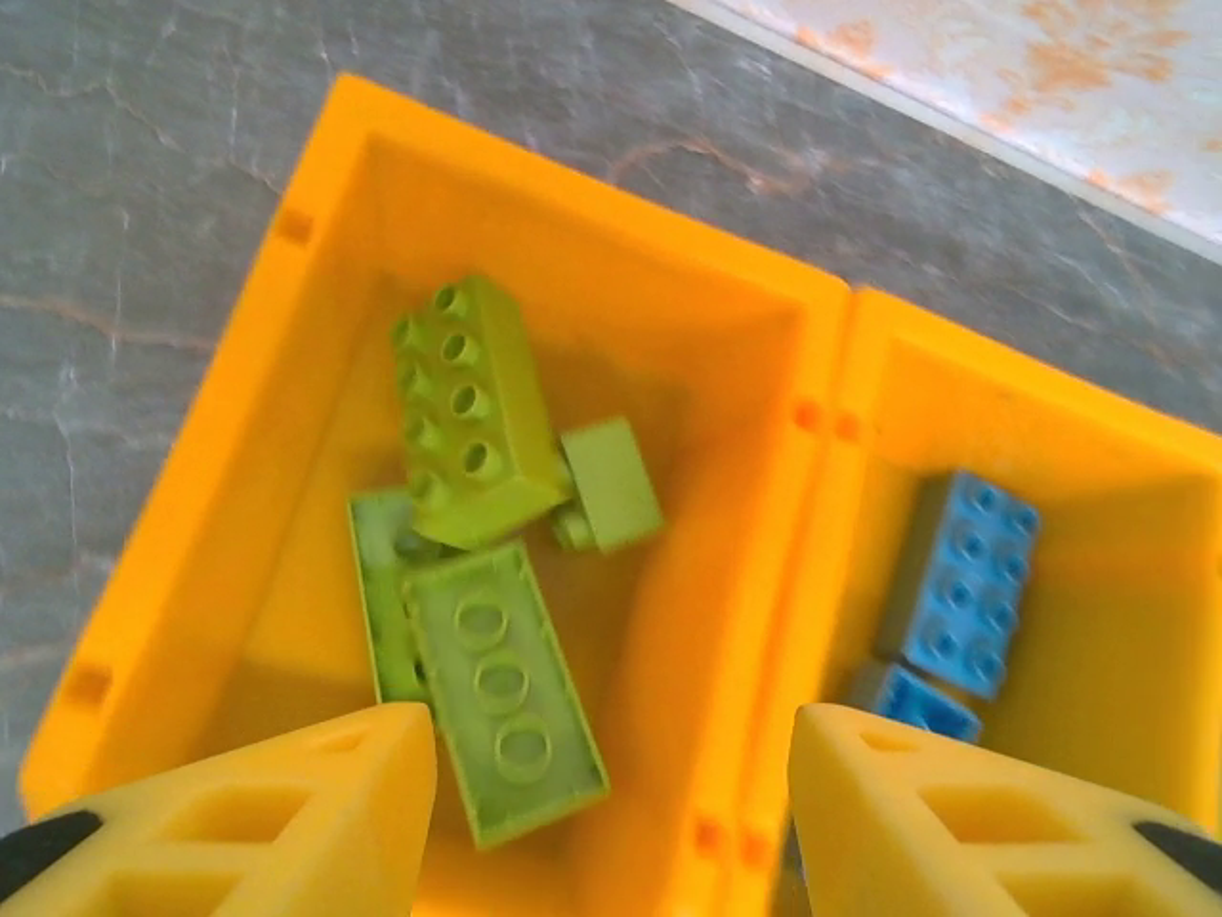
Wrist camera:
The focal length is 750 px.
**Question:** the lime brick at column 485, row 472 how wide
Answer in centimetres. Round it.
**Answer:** 4 cm.

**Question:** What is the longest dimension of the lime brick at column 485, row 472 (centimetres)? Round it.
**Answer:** 7 cm.

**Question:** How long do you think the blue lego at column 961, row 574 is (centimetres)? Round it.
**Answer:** 6 cm.

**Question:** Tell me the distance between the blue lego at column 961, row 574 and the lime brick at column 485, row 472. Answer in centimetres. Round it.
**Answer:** 15 cm.

